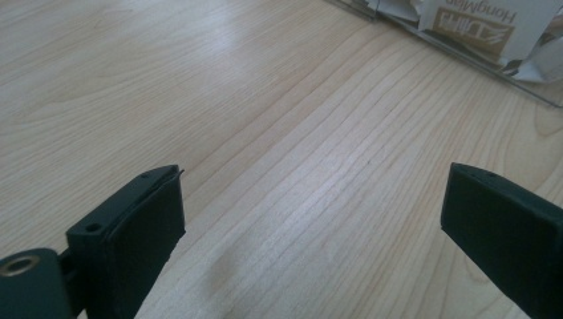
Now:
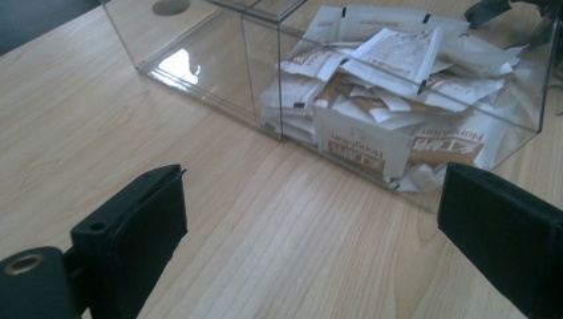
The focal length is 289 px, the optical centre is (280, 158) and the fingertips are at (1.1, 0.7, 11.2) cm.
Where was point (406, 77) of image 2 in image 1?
out of view
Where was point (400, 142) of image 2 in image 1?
[545, 1]
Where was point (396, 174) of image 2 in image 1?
[520, 54]
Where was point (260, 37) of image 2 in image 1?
out of view
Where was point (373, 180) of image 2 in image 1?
[482, 66]
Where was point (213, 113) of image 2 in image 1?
out of view
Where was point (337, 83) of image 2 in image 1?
out of view
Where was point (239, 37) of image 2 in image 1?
out of view
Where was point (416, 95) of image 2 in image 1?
out of view
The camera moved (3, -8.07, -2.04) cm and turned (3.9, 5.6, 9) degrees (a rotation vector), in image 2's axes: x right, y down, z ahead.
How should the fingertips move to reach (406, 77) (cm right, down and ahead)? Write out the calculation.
Same point in image 1: out of view, so can't triangulate
Depth: about 18.9 cm
Right of the camera: about 8.4 cm
Down from the camera: about -5.4 cm
Offset = (right, down, depth) - fingertips = (8.4, -5.4, 18.9) - (1.1, 0.7, 11.2) = (7.3, -6.1, 7.7) cm
Would closing now pinch that exact spot? no
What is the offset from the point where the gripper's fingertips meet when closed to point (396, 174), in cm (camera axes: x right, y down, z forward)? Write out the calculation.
Same point in image 1: (520, 54)
Lens distortion: small
Without the rotation = (520, 54) rotated by (-3.9, -5.6, -9) degrees = (455, 51)
Disparity in y = 51 - 174 = -123 px
Pixels from centre = 51 - 158 = -107 px
Depth = (focal length * move down - pixels from centre * move ahead) / disparity = (289 * (-8.07) - (-107) * (-2.04)) / (-123) = (-2332.23 - 218.28) / (-123) = -2550.51 / (-123) = 20.7 cm
Right of the camera = (x - centre x) * depth / focal length = (396 - 280) * 20.7 / 289 = 8.3 cm
Down from the camera = (y - centre y) * depth / focal length = (174 - 158) * 20.7 / 289 = 1.1 cm
Offset = (right, down, depth) - fingertips = (8.3, 1.1, 20.7) - (1.1, 0.7, 11.2) = (7.2, 0.4, 9.5) cm
Would closing now pinch that exact spot? no
